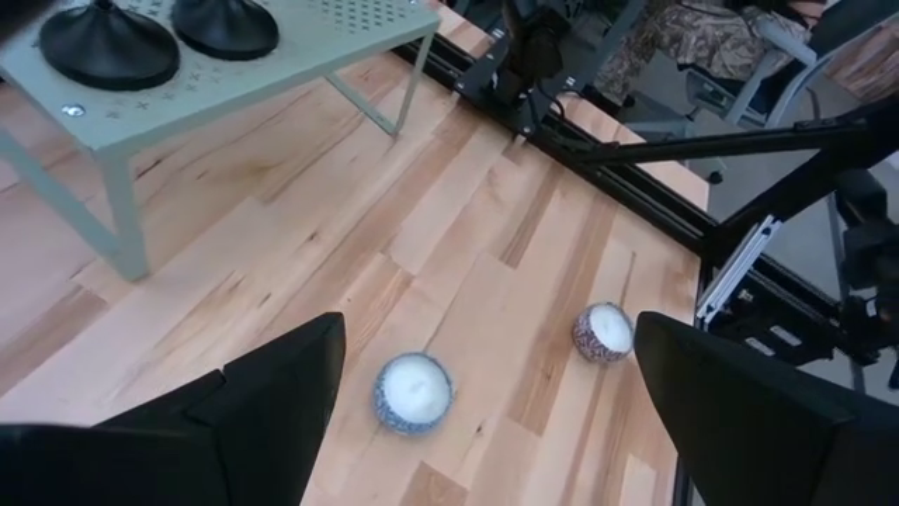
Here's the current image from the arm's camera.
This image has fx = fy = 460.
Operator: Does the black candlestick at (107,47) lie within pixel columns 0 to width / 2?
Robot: yes
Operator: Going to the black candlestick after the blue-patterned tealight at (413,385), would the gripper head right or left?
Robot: left
